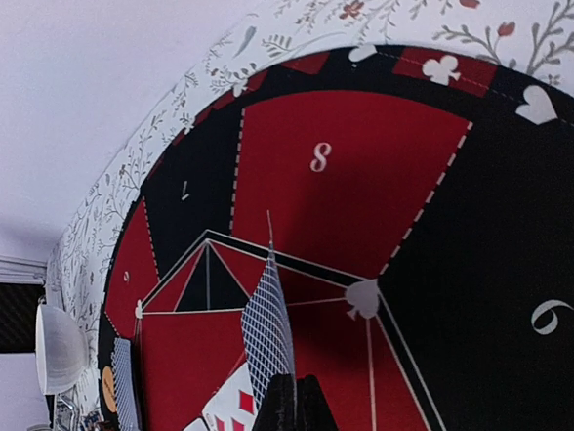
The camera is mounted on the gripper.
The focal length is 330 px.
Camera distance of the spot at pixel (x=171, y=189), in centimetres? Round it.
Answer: The spot at pixel (x=171, y=189) lies at roughly 24 cm from the camera.
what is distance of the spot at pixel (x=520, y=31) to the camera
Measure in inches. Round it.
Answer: The distance from the camera to the spot at pixel (x=520, y=31) is 4 in.
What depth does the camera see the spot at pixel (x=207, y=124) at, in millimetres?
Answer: The range from the camera to the spot at pixel (x=207, y=124) is 223 mm.
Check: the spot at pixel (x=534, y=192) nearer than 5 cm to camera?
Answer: nope
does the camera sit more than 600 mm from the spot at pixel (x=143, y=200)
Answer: nope
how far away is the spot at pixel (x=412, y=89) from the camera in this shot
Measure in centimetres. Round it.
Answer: The camera is separated from the spot at pixel (x=412, y=89) by 12 cm.
